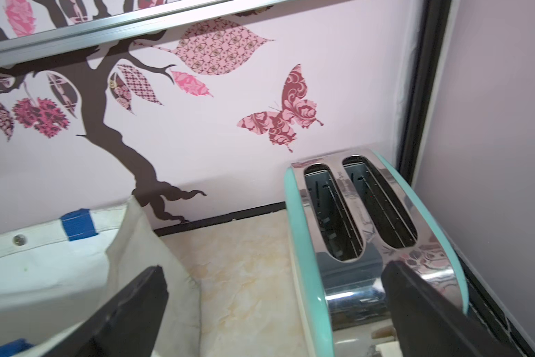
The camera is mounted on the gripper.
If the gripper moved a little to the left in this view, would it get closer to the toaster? no
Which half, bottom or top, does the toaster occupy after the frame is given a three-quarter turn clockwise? top
